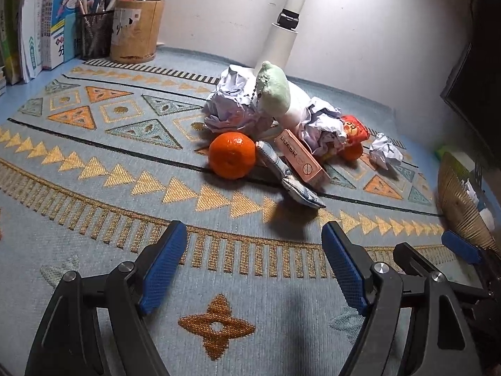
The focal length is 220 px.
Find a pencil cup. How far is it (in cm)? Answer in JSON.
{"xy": [137, 20], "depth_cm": 25.6}
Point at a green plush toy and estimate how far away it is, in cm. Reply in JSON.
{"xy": [273, 89], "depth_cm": 17.8}
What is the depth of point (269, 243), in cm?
15.4
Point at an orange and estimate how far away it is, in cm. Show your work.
Pixel: (232, 149)
Endpoints: (208, 155), (255, 155)
Size in the image = 255 - 208 = 47 px
Physical size ≈ 3.8 cm
Distance from the camera = focal length × physical size / size in the image = 220 × 3.8 / 47 = 17.8 cm
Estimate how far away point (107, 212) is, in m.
0.128
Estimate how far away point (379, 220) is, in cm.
20.8
